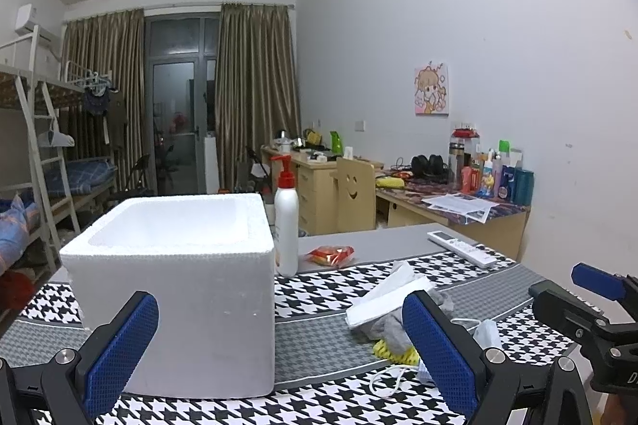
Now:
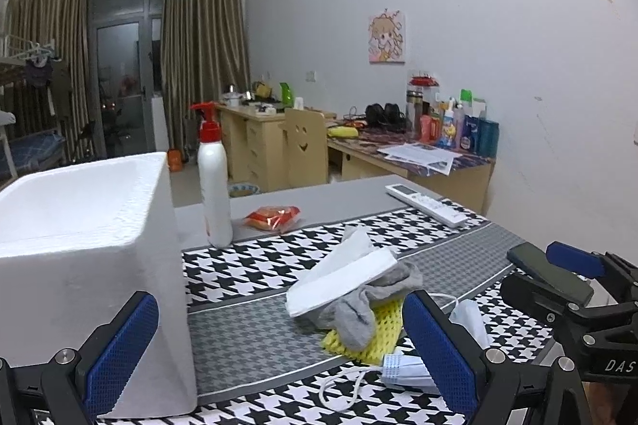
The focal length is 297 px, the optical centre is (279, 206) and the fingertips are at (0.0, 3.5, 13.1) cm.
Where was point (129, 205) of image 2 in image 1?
[254, 229]
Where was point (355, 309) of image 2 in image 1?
[400, 321]
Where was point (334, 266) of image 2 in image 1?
[383, 291]
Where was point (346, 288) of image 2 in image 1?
[394, 306]
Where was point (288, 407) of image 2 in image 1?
[345, 394]
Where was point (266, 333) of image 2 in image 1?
[328, 342]
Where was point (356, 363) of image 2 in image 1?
[398, 364]
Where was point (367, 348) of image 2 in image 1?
[407, 353]
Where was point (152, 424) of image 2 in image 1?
[233, 404]
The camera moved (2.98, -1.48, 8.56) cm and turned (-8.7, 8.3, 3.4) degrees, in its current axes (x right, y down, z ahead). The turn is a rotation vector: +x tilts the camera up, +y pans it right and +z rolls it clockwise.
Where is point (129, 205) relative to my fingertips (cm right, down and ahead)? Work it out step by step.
In image 1: (254, 229)
Lens distortion: too large to triangulate
Depth: about 15.5 cm
Right of the camera: about -8.6 cm
Down from the camera: about -0.1 cm
From the fingertips = (right, down, depth) - fingertips = (-8.6, -0.1, 15.5) - (0.0, 3.5, 13.1) = (-8.6, -3.6, 2.4) cm
If I closed now, would that point be between the fingertips? no
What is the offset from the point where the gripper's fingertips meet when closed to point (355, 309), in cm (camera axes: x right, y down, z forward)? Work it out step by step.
In image 1: (400, 321)
Lens distortion: too large to triangulate
Depth: about 23.4 cm
Right of the camera: about 6.4 cm
Down from the camera: about 8.7 cm
From the fingertips = (right, down, depth) - fingertips = (6.4, 8.7, 23.4) - (0.0, 3.5, 13.1) = (6.4, 5.2, 10.3) cm
If I closed now, would that point be between the fingertips? no
